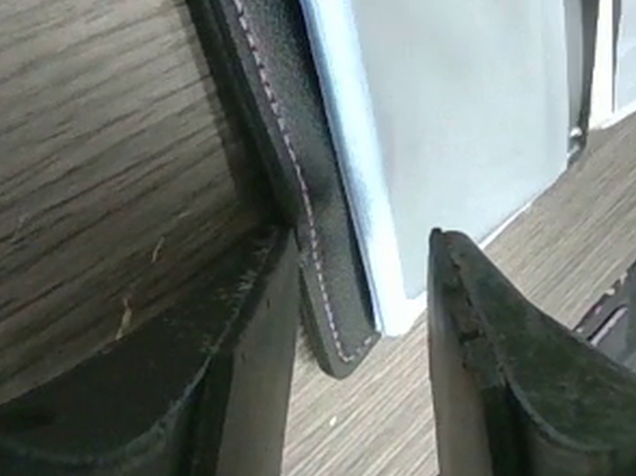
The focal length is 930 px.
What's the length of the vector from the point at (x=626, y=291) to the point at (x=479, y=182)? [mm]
176 millimetres

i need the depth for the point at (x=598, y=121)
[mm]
196 millimetres

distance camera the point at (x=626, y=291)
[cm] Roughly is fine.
33 centimetres

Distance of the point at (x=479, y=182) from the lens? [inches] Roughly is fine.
7 inches

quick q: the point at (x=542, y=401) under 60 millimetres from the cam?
no

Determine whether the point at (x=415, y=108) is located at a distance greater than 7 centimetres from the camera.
yes

